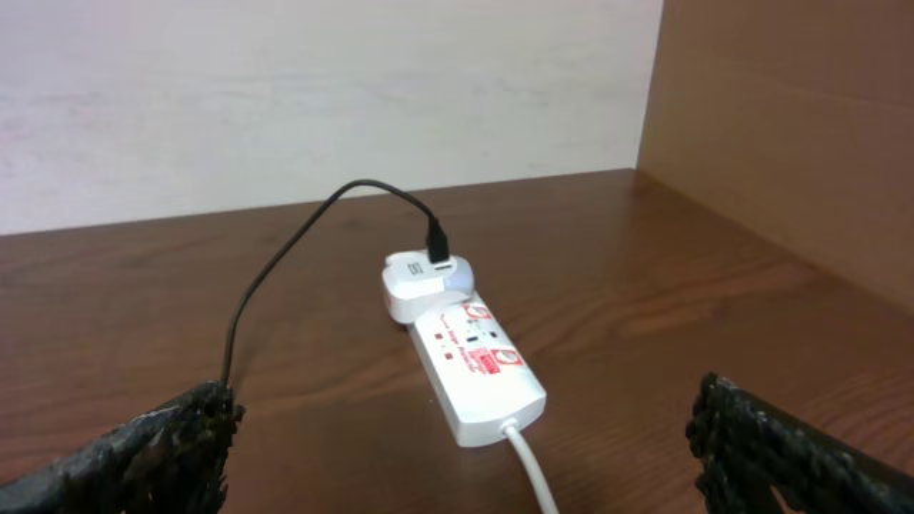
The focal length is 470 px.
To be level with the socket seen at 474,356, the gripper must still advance 7in.
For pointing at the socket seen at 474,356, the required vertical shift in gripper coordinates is down.
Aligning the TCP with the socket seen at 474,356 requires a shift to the right.
